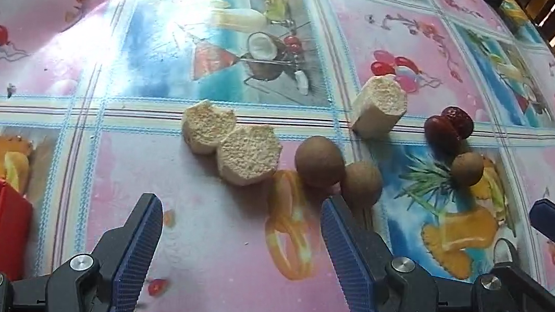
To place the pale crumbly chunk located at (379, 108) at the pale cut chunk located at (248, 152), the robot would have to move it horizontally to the left in the image.
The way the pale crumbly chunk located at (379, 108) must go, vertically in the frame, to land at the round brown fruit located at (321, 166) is down.
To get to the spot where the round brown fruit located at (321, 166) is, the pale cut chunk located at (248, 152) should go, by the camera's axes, 3 centimetres to the right, 1 centimetre down and 0 centimetres back.
